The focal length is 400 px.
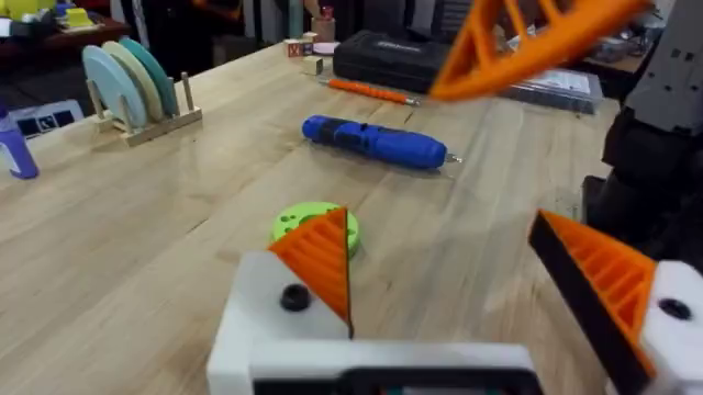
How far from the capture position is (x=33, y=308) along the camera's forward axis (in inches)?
13.04

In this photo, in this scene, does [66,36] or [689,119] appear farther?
[66,36]

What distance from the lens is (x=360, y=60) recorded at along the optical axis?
2.587 ft

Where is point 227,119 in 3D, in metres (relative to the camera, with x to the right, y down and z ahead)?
(-0.192, -0.132, 0.639)

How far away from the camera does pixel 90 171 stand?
495 mm

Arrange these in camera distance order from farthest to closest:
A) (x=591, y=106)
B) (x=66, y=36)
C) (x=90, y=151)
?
(x=66, y=36) > (x=591, y=106) > (x=90, y=151)

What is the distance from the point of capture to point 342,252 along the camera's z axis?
0.536 feet

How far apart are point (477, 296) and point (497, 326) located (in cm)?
3.3

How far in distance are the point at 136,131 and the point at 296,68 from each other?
40.1 cm

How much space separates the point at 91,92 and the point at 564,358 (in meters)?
0.646

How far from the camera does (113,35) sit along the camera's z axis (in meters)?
1.382

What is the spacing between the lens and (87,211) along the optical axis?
435 mm

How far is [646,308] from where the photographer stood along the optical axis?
14.4 centimetres

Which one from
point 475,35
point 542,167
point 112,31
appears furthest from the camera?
point 112,31

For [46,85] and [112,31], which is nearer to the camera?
[112,31]

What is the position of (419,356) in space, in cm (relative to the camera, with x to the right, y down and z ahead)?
(1.8, 3.9, 10.2)

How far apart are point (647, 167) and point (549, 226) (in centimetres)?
27.6

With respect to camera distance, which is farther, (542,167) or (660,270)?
(542,167)

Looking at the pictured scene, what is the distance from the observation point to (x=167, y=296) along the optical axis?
0.350m

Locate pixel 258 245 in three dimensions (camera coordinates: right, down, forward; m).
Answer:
(-0.092, 0.045, 0.410)

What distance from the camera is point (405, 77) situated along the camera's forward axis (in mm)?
774

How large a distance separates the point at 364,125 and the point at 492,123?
0.268m

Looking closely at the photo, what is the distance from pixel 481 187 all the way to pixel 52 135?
59.7cm
